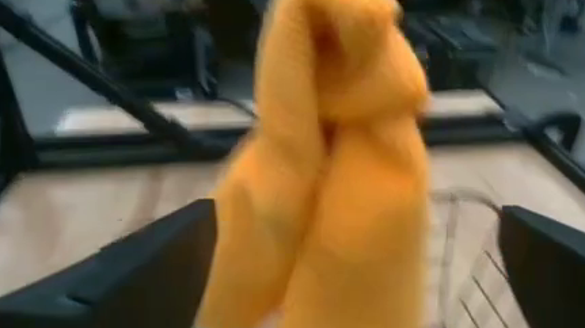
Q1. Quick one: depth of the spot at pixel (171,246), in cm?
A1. Approximately 8 cm

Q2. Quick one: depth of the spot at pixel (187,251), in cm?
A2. Approximately 9 cm

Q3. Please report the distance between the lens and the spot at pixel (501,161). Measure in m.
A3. Approximately 0.60 m

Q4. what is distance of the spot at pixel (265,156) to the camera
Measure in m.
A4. Approximately 0.12 m

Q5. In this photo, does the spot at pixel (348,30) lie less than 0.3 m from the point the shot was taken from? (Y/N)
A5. Y

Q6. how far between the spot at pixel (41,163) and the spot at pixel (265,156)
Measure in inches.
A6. Approximately 22 in

